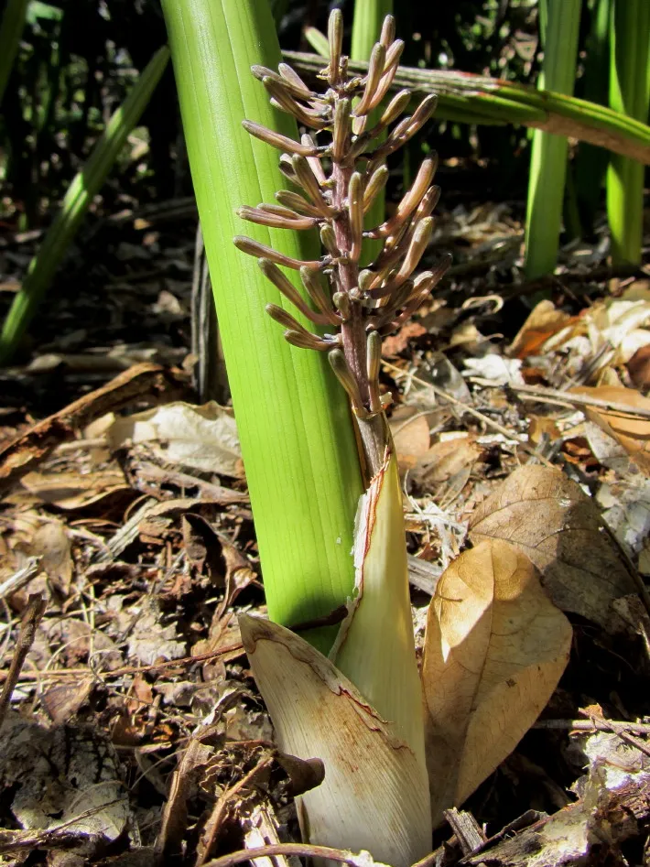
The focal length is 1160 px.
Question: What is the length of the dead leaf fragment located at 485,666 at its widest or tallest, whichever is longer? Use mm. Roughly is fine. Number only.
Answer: 77

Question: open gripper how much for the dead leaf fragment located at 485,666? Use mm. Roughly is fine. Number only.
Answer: 37

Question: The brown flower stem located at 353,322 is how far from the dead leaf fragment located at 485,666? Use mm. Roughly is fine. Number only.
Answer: 104

